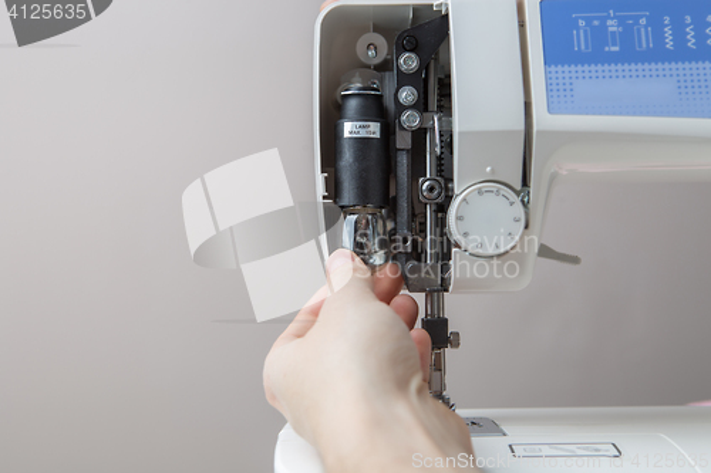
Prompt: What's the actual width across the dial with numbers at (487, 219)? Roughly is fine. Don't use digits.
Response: Three centimetres.

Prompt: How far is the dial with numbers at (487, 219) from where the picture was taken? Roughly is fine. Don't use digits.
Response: Thirty-four centimetres.

